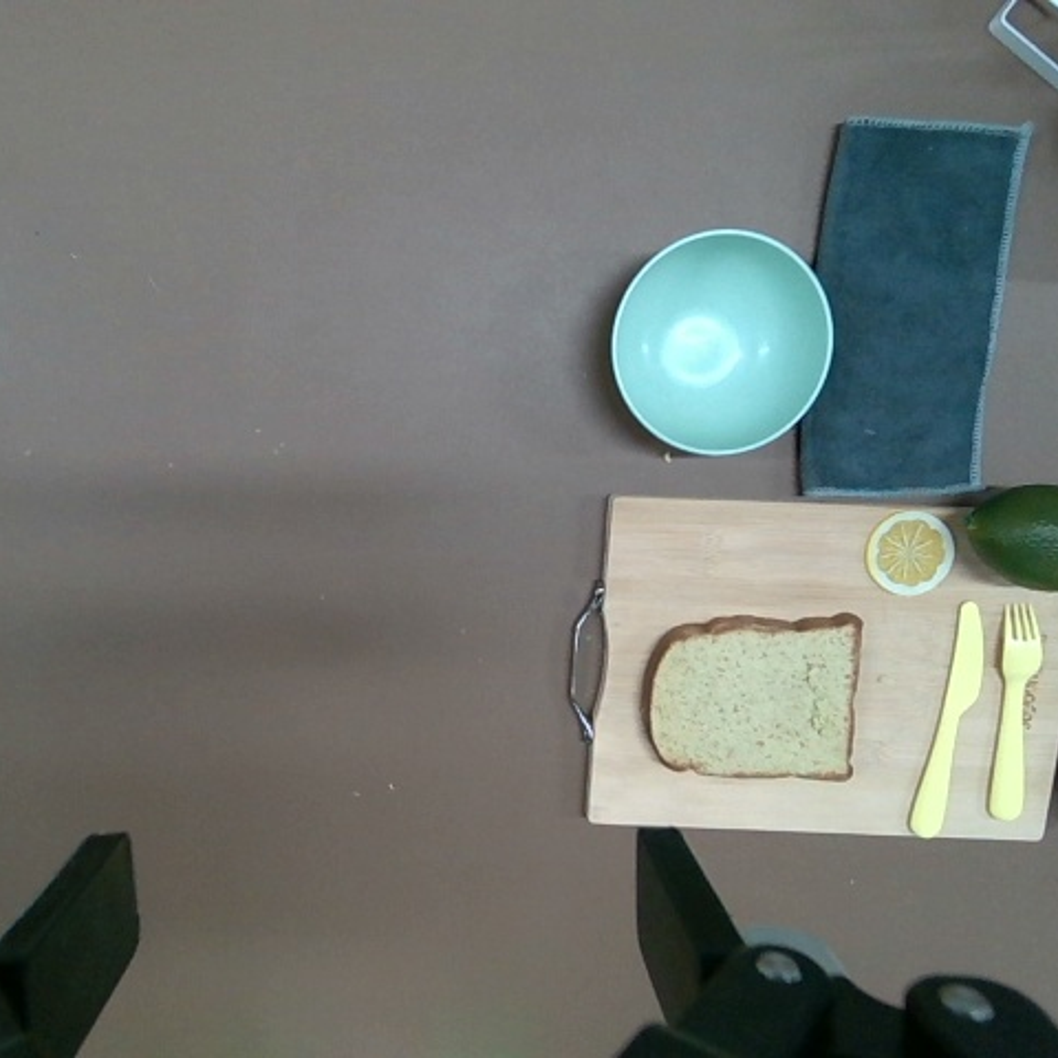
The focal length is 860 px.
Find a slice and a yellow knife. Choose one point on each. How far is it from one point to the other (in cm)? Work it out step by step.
Slice: at (750, 693), depth: about 59.0 cm
Yellow knife: at (964, 677), depth: about 58.6 cm
Offset across the image: about 14.8 cm
Depth offset = 59.0 - 58.6 = 0.4 cm
Straight-line distance = sqrt(offset across the image^2 + depth offset^2) = sqrt(14.8^2 + 0.4^2) = 14.8 cm
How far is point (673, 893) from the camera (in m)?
0.123
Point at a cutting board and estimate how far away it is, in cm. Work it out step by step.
Pixel: (686, 560)
Edge pixels: (829, 830), (843, 502)
Apparent span = sqrt((843 - 829)^2 + (830 - 502)^2) = 328 px
Actual span: about 23.7 cm
Depth = focal length * actual span / apparent span = 860 * 23.7 / 328 = 62.1 cm
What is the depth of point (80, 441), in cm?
57.6
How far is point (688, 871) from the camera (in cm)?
12.9
